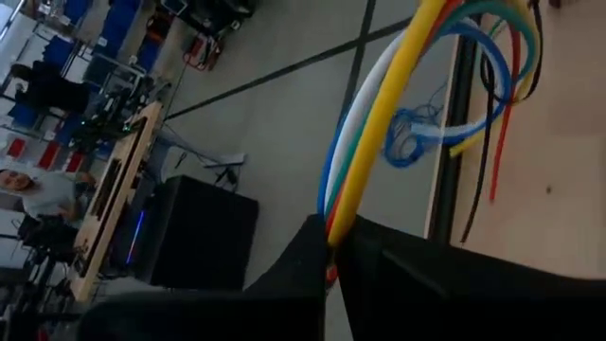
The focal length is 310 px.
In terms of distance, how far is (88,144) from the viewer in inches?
87.61

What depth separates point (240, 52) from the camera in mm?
3315

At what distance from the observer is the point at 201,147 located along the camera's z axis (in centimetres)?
316.9

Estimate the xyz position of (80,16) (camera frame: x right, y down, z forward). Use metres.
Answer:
(-2.971, -2.077, 4.020)

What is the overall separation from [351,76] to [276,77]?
0.870 m

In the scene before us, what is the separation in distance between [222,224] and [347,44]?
4.665 ft

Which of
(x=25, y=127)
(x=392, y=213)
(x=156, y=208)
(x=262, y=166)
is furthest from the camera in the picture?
(x=25, y=127)

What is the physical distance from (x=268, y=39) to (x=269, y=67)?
0.422m

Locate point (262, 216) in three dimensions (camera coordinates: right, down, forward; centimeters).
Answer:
(-27.8, 28.4, 202.1)

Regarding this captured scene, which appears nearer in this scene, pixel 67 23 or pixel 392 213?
pixel 392 213

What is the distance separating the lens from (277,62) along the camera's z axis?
8.616 feet

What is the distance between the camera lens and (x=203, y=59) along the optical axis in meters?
3.752

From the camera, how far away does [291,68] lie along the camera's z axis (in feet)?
8.044

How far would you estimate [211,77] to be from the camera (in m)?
3.684

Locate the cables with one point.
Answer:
(380,123)

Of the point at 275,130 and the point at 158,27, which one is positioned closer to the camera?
the point at 275,130

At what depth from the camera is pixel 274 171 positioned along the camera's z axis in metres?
2.115

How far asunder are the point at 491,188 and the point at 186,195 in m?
1.648
